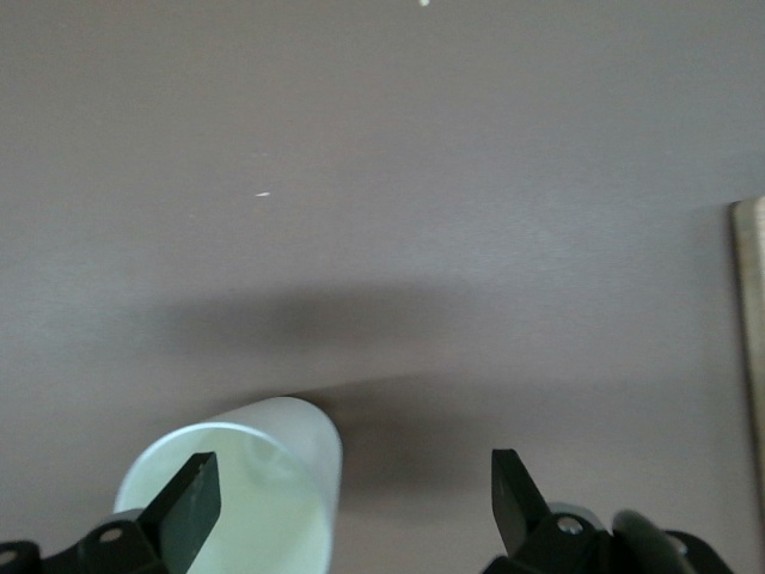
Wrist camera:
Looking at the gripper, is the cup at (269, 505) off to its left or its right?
left

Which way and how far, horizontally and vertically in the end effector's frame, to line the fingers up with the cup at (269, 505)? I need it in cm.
left by 4.4 cm, then down by 4.9 cm

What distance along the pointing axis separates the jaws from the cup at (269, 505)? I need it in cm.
4.9 cm

